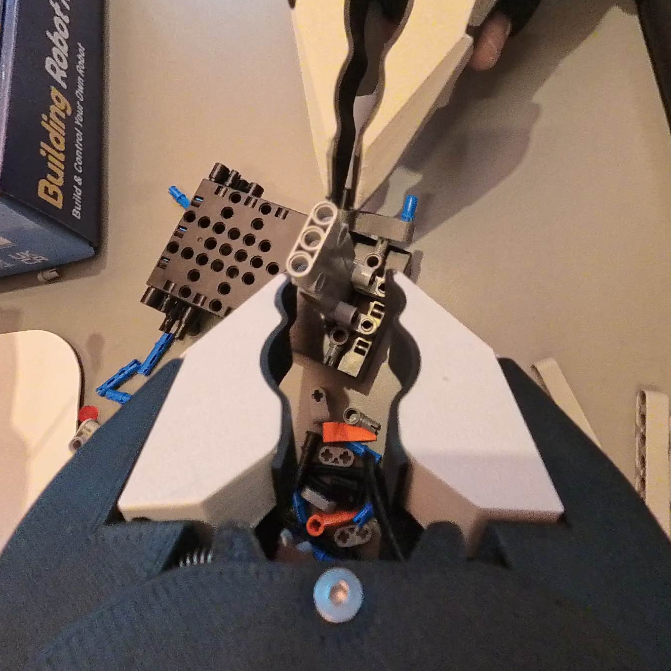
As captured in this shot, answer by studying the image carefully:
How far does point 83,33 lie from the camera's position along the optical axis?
0.220m

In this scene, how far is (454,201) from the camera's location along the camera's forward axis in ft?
0.615

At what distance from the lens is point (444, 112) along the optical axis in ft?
0.643

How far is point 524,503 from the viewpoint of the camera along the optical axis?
0.210ft

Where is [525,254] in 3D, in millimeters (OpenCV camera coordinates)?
(87, -38, 178)

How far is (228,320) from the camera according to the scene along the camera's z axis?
107 millimetres

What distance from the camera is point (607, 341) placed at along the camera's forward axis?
0.166m

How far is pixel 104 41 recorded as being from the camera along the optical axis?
0.788ft

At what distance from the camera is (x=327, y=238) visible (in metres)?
0.110

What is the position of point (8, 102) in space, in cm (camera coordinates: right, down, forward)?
(-13.7, -9.9, 16.6)

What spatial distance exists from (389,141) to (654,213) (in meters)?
0.130

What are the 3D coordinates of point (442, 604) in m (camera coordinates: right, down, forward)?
(0.013, 0.032, 0.050)

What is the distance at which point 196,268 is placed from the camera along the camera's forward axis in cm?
17.6

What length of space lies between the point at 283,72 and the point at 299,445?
0.656ft
